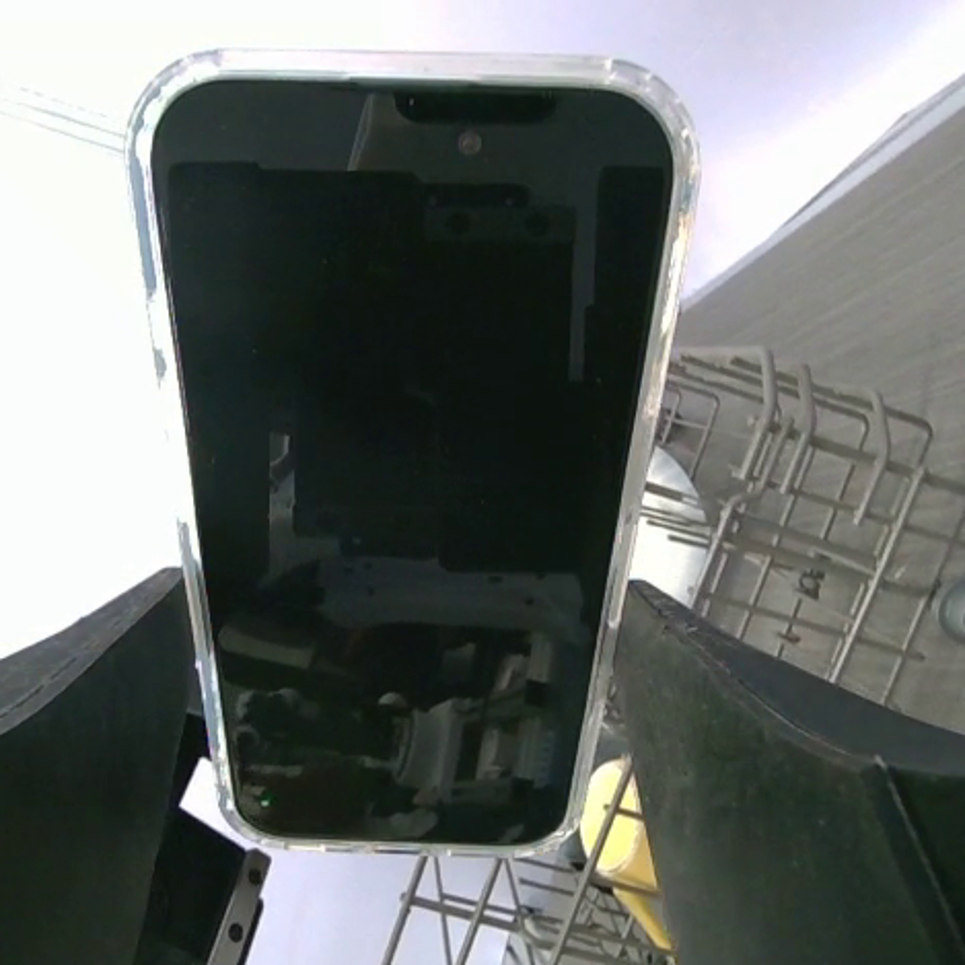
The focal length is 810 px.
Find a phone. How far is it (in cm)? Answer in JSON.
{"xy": [412, 256], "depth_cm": 11.4}
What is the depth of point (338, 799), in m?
0.164
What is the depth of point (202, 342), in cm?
12.0
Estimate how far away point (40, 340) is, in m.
0.914
